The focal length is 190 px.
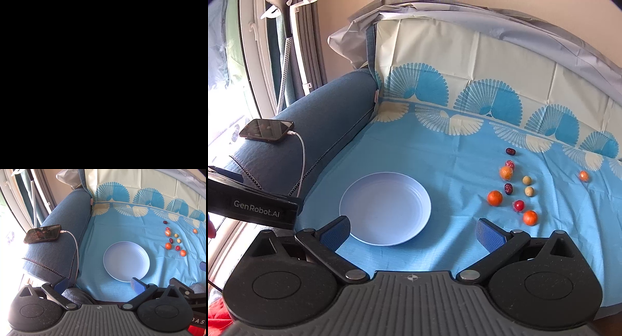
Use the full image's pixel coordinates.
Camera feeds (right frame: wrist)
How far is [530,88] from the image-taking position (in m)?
0.58

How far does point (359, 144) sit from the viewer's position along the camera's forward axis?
1.904ft

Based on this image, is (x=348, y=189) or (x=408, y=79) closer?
(x=348, y=189)

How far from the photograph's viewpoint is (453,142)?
613 mm

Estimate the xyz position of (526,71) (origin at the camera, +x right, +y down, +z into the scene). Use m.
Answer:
(0.416, -0.376, 0.555)

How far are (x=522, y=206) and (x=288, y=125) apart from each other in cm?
59.0

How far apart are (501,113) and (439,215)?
19.66 inches

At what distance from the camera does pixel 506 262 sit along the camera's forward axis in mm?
66

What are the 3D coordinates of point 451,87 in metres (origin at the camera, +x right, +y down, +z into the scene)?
(0.141, -0.323, 0.671)

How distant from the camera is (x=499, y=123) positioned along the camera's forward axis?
0.69 meters

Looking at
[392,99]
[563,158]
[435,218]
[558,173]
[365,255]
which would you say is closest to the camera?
[365,255]

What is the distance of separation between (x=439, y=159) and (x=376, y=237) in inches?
11.53

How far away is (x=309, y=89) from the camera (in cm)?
78.9

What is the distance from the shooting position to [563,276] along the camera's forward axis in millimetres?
45

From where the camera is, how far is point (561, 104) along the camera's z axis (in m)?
0.56

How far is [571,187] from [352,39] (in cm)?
99.0

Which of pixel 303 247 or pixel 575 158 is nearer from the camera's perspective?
pixel 303 247
